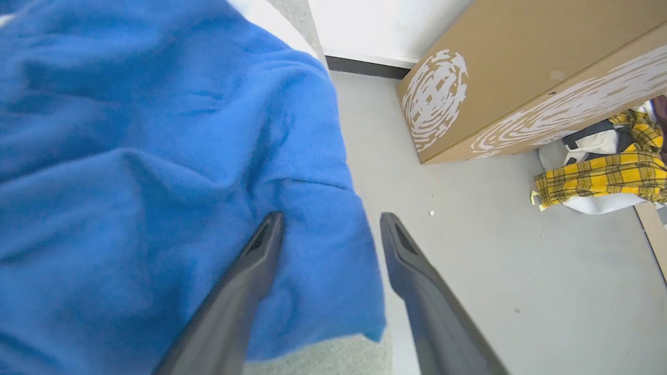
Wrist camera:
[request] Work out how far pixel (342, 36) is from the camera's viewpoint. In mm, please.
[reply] 510
